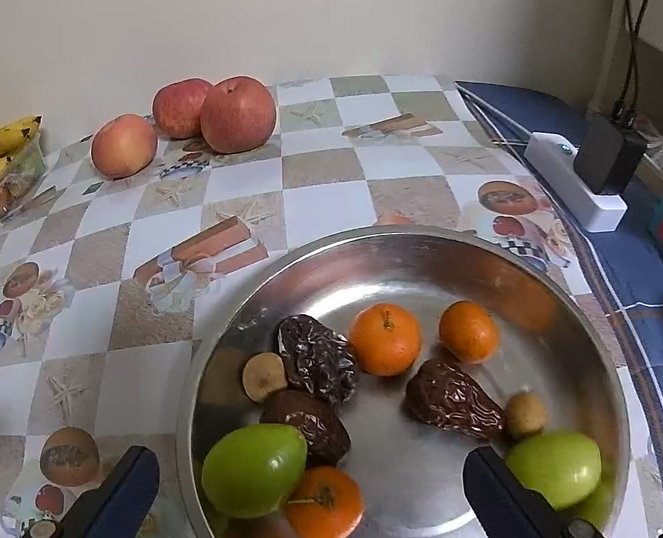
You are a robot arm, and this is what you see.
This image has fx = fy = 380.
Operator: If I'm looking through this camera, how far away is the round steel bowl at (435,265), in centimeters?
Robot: Approximately 24.0 cm
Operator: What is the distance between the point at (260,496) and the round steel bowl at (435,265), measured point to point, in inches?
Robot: Approximately 6.8 in
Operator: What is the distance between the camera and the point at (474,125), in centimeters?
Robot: Approximately 39.6 cm
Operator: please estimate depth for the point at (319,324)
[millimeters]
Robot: Approximately 212 mm
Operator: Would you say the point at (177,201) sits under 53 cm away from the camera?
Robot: Yes
